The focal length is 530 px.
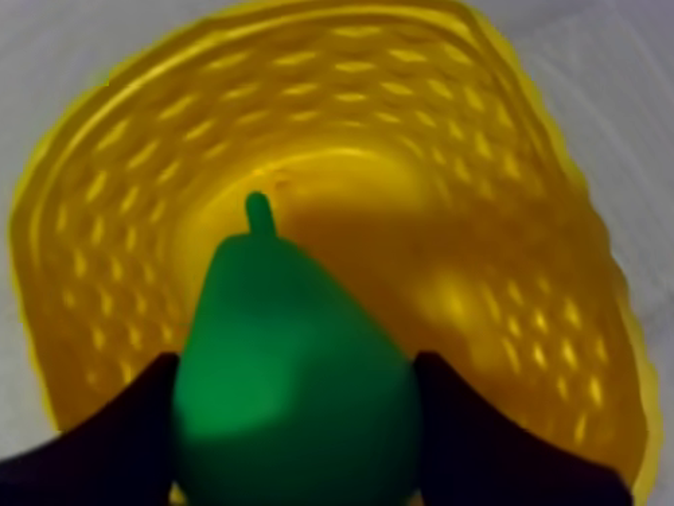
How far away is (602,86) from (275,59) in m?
0.189

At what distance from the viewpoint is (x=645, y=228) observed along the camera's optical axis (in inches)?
9.61

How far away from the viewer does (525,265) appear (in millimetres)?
194

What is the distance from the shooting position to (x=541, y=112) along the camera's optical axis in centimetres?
14.9

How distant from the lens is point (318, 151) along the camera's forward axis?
0.252 m

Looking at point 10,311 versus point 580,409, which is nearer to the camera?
point 580,409

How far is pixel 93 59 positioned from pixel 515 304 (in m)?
0.270

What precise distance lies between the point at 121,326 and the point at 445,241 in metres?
0.149

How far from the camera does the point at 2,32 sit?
28.7 cm

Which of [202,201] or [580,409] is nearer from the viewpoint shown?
[580,409]

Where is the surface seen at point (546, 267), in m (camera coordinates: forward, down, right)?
(0.180, 0.005, 0.076)

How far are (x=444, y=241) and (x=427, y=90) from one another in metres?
0.073

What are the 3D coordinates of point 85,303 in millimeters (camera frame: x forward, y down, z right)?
(177, 19, -93)

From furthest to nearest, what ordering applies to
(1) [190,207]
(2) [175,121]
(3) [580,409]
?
(1) [190,207], (2) [175,121], (3) [580,409]

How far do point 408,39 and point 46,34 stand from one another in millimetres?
248

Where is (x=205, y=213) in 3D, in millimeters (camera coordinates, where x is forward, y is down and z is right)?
(249, -19, -64)

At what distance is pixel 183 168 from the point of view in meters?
0.224

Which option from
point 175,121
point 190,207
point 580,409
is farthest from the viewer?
point 190,207

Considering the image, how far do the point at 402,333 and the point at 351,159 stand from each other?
0.284ft

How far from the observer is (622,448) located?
0.137m

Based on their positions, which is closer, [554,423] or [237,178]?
[554,423]

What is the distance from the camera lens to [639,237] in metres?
0.243

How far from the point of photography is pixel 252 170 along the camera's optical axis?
9.91 inches
